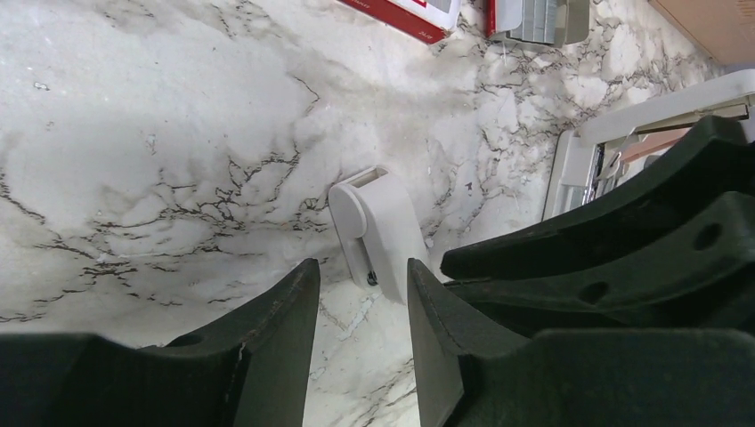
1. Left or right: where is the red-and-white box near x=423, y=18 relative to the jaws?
right
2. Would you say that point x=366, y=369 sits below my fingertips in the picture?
yes
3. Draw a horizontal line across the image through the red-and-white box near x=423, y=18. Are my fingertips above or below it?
below
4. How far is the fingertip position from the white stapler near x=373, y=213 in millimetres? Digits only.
24
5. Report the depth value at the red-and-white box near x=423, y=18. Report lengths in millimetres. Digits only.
179
